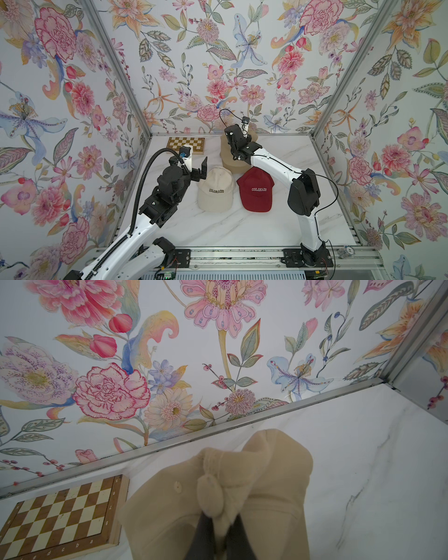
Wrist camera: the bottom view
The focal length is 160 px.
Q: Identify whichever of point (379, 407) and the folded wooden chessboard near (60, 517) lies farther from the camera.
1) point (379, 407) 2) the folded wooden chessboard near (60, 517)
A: 1
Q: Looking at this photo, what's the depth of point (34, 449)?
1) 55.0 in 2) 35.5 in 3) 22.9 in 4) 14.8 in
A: 4
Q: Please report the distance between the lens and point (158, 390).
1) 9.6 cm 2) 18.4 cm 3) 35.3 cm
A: 3
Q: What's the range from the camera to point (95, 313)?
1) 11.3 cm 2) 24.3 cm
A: 2
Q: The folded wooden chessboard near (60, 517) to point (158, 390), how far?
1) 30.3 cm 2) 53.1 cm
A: 1
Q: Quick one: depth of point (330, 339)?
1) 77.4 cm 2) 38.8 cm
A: 2
